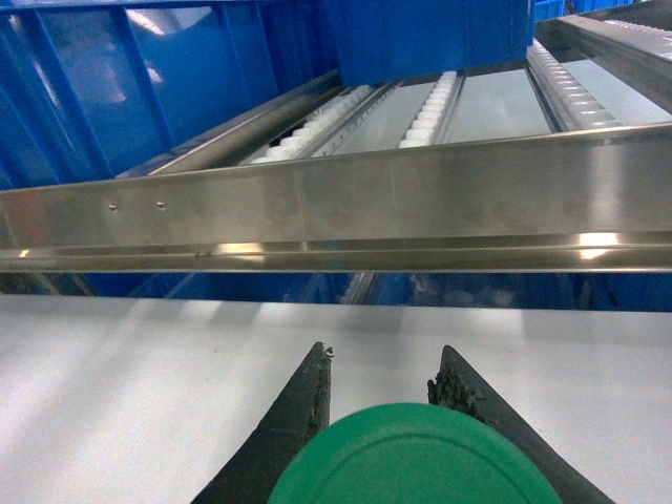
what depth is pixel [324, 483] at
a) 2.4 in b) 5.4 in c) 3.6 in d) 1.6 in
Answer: a
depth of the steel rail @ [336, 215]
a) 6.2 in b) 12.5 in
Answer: b
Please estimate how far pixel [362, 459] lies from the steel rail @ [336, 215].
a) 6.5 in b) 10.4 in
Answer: b
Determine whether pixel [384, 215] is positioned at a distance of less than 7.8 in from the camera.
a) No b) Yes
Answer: a
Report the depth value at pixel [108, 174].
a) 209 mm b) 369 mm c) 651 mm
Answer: b
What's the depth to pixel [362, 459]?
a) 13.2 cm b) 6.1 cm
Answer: b
